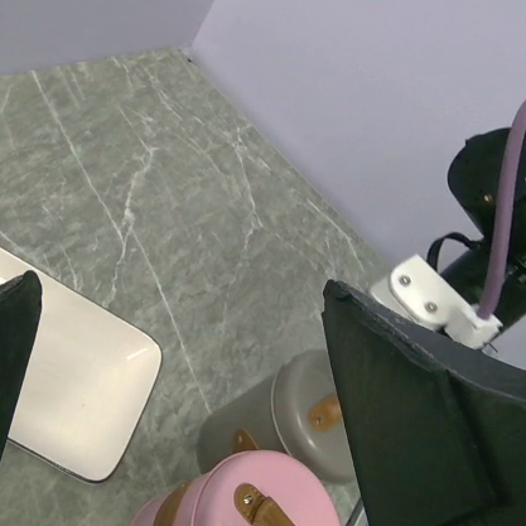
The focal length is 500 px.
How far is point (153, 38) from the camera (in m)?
0.879
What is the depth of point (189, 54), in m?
0.994
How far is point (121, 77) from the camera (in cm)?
81.2
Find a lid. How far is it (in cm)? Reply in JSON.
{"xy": [304, 400], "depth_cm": 39.4}
